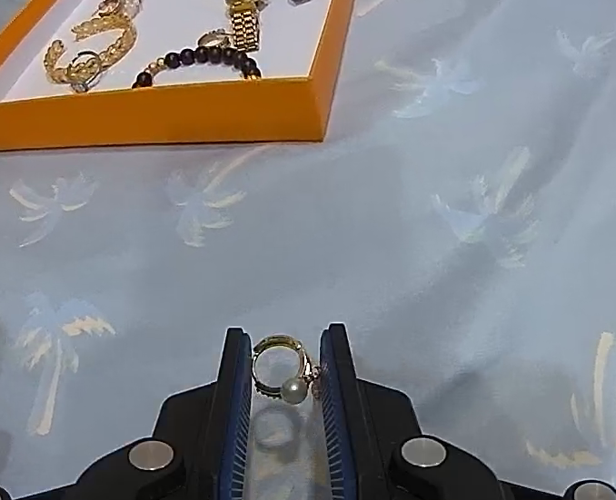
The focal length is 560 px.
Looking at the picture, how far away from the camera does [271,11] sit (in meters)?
0.29

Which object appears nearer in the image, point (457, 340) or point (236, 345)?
point (236, 345)

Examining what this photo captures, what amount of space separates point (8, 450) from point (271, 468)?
91 millimetres

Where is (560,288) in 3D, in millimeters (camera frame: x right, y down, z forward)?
(78, 13, 161)

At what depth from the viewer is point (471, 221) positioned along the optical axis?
0.18 meters

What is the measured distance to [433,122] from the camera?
0.21 meters

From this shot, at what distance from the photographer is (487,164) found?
195mm

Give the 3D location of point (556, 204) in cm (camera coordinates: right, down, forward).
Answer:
(8.5, -1.4, 17.8)

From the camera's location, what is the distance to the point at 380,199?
19.6 cm

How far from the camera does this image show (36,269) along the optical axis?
0.21 m

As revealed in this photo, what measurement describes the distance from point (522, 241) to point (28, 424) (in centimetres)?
17.4

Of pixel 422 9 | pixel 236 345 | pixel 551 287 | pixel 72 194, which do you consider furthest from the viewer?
pixel 422 9

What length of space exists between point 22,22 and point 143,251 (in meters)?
0.21

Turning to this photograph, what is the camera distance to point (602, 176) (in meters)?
0.18

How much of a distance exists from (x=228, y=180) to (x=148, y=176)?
3.8cm

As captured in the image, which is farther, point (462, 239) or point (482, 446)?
point (462, 239)

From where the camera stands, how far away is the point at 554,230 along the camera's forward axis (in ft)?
0.57

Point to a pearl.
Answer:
[283,371]
